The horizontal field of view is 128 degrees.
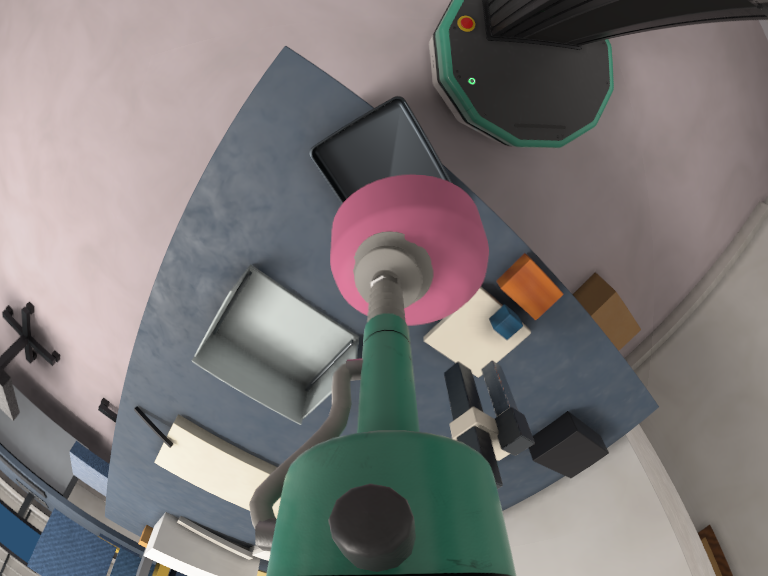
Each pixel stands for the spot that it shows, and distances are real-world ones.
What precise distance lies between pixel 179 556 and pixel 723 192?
117.02 inches

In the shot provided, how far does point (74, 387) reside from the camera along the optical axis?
176.2 centimetres

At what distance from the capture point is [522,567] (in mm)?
684

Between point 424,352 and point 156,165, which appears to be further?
point 156,165

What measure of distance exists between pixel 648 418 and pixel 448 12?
190.8 cm

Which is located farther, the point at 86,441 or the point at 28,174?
the point at 86,441

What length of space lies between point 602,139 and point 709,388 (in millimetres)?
1271

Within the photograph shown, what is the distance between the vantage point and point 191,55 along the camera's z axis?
2.957 feet

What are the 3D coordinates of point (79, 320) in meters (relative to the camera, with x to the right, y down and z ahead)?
(-1.795, 0.192, 1.460)

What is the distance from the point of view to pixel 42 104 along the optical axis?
2.880 feet

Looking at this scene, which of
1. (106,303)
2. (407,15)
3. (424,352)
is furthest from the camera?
(106,303)

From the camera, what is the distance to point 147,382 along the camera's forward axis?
0.60 metres

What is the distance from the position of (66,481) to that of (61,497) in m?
0.16

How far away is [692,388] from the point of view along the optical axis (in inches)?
45.37

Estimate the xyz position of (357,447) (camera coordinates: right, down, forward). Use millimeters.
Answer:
(-5, 30, 61)

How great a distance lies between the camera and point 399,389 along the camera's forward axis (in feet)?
0.32

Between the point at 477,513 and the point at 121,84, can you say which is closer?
the point at 477,513

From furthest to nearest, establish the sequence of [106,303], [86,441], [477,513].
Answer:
[86,441]
[106,303]
[477,513]

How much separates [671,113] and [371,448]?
1699 mm

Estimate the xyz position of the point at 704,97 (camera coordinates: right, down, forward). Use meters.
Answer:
(1.450, -0.862, 0.892)

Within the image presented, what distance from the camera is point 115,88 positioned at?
0.92m

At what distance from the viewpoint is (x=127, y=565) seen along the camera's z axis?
1152 millimetres

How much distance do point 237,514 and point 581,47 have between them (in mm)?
1801
